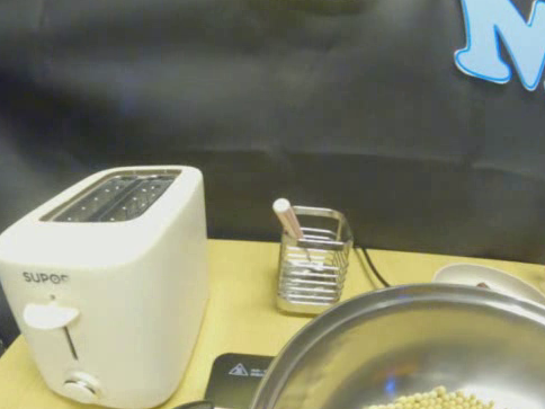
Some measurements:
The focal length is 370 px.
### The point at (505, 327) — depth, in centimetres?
22.8 centimetres

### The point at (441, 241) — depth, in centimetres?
59.1 centimetres

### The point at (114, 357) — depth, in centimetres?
21.5 centimetres

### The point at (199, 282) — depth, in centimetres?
36.1 centimetres

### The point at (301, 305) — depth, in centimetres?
40.6 centimetres

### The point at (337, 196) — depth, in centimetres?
55.7 centimetres

